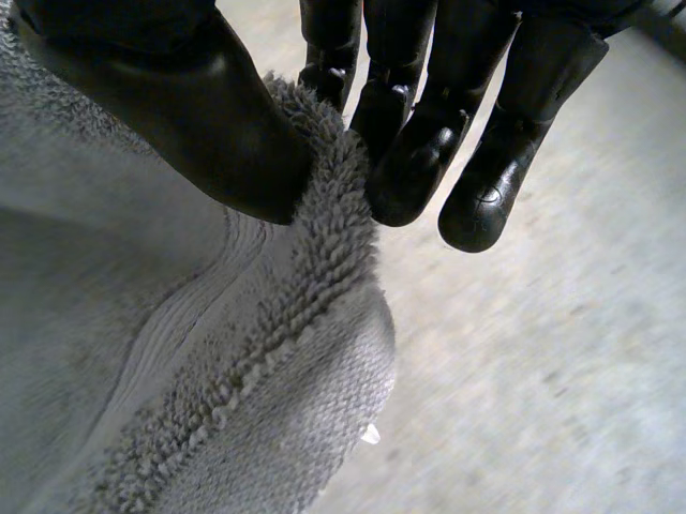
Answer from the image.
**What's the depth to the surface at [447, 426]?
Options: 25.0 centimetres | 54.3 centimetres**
54.3 centimetres

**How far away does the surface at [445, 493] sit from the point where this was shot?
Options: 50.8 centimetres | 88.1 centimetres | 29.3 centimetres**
50.8 centimetres

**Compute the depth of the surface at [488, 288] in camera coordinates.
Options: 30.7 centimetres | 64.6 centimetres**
64.6 centimetres

